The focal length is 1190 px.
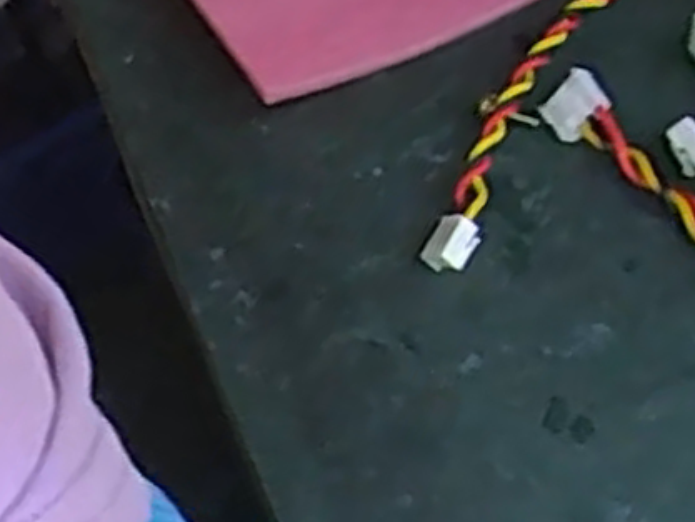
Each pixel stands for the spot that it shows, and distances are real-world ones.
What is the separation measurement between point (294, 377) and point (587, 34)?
14.7 cm

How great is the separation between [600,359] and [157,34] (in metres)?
0.183

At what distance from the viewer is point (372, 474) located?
0.323 metres

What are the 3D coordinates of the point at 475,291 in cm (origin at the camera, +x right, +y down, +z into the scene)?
(3.8, 0.9, 35.3)

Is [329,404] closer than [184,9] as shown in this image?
Yes

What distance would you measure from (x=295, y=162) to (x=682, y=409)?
0.448ft

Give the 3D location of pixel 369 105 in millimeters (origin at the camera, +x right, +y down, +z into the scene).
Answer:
(7, -49, 383)

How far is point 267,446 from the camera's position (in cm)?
32.7

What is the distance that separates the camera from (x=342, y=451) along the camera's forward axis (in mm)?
326

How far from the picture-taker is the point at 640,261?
0.348 m

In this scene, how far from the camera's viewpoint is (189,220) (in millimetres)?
367

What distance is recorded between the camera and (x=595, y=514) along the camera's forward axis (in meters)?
0.315

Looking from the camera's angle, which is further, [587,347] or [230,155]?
[230,155]

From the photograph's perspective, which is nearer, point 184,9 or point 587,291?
point 587,291

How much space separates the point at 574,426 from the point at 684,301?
4.9cm

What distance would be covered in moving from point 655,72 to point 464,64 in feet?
0.197

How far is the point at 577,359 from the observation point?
33.7 cm

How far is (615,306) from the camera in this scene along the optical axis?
13.45 inches

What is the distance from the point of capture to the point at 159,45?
0.403 m

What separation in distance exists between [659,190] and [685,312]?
3.8 cm

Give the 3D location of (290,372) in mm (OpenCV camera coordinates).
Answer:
(-16, 32, 339)
